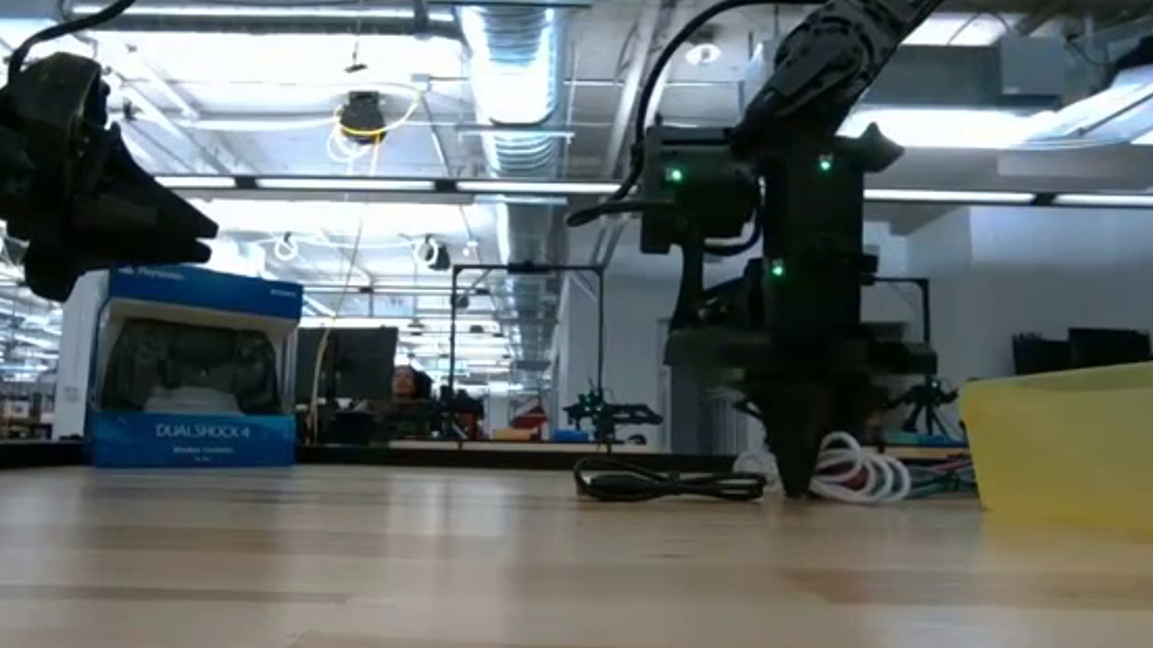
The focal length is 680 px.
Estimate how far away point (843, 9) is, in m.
0.395
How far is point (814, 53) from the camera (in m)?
0.380
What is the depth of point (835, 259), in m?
0.382
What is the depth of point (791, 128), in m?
0.419
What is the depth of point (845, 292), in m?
0.387
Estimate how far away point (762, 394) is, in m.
0.409
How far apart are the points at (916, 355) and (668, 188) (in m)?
0.184
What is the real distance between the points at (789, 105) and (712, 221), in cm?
7.5
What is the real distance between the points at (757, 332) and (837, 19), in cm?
19.7
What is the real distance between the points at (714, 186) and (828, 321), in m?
0.101
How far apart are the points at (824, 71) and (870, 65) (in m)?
0.029
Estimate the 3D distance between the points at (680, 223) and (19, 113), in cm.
34.7
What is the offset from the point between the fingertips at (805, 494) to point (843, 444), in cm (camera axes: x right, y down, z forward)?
1.8, -3.2, -1.0
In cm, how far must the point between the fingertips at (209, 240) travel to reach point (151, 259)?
3.8
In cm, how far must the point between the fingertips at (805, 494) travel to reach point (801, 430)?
4.9
